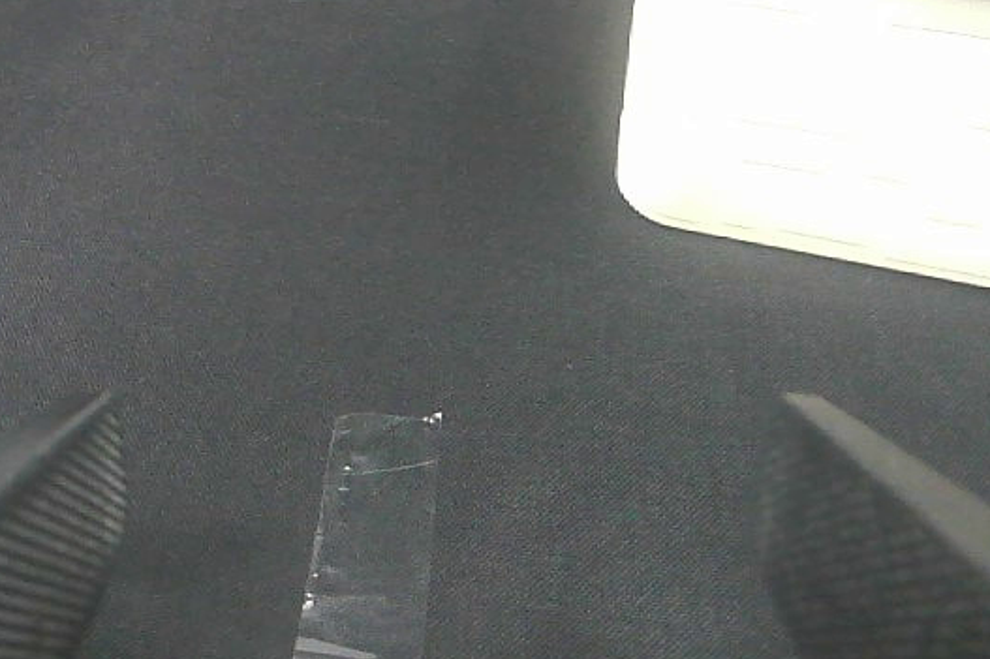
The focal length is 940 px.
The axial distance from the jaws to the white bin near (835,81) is 0.241 m.
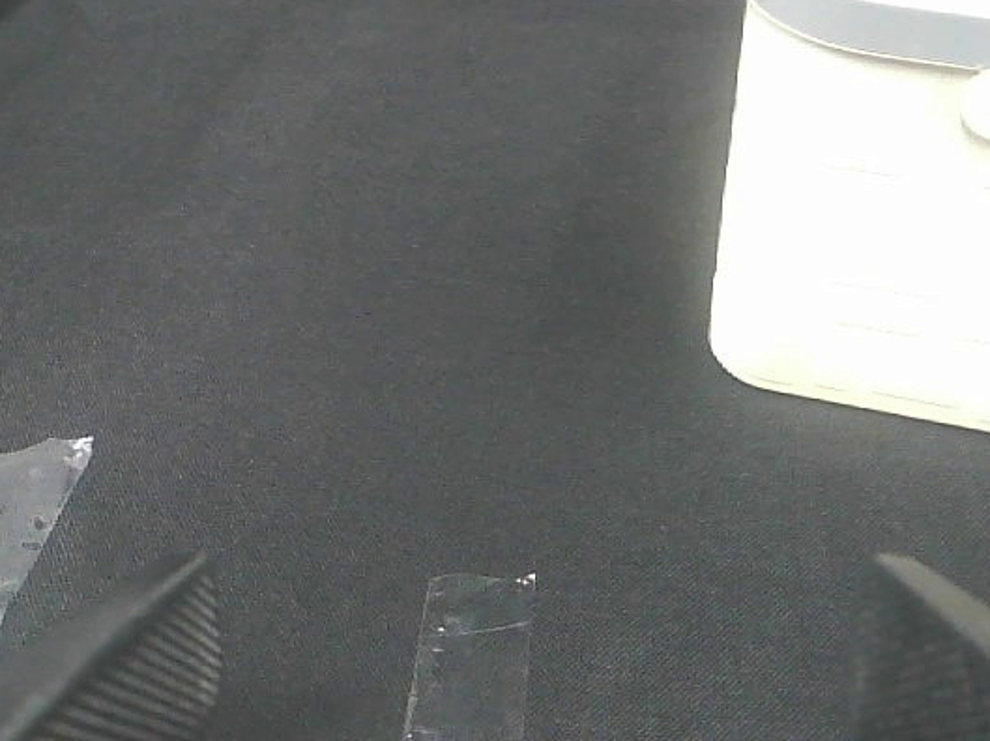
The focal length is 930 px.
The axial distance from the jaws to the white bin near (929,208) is 0.233 m.
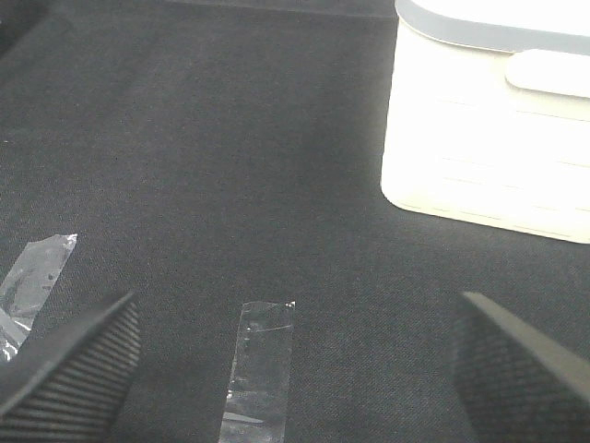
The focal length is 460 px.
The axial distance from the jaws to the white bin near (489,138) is 0.241 m.
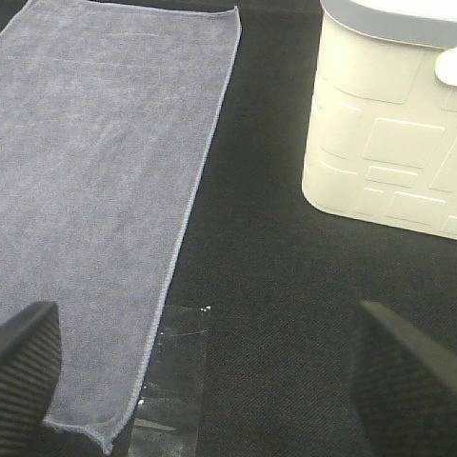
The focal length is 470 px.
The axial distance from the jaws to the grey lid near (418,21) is 0.198 m.
